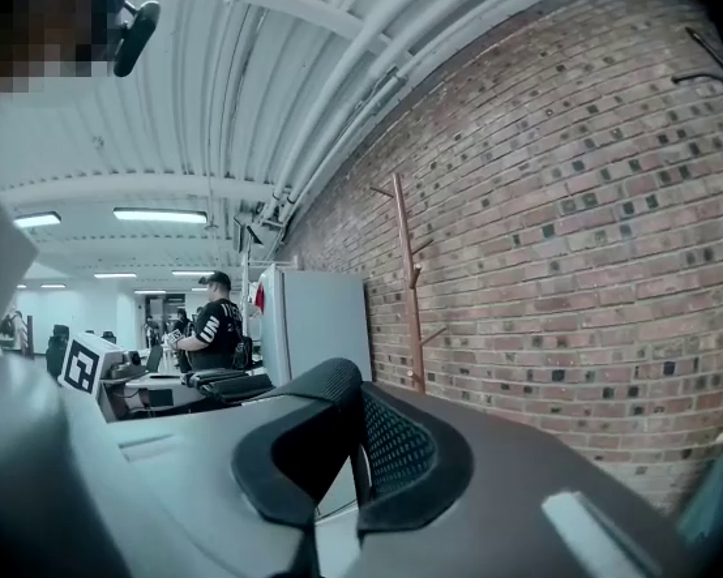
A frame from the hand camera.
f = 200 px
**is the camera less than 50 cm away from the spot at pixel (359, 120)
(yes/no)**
No.

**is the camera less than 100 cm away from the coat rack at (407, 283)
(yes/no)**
Yes.

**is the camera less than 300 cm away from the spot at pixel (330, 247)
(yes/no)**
Yes.

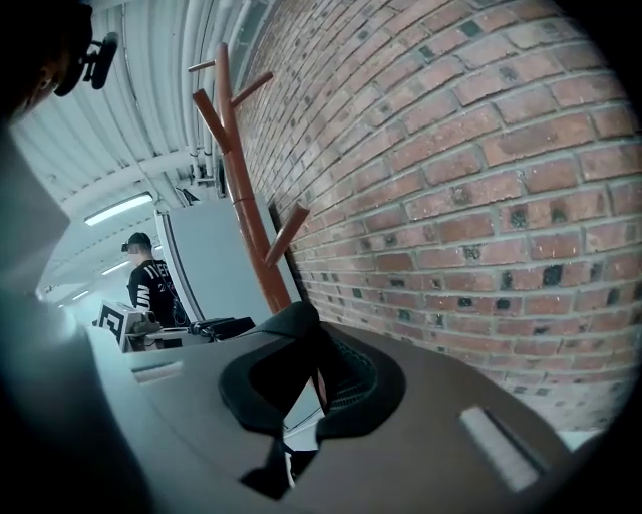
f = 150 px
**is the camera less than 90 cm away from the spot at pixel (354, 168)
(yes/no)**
Yes.

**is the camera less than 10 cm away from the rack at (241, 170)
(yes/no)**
No.

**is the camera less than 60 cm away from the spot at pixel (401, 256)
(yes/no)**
Yes.

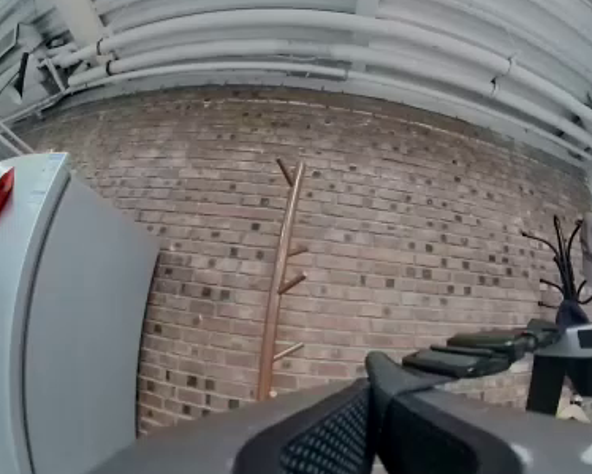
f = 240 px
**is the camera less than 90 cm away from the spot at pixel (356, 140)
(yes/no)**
No.

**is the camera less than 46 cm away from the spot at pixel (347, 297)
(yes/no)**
No.

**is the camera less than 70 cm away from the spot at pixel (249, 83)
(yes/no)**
No.

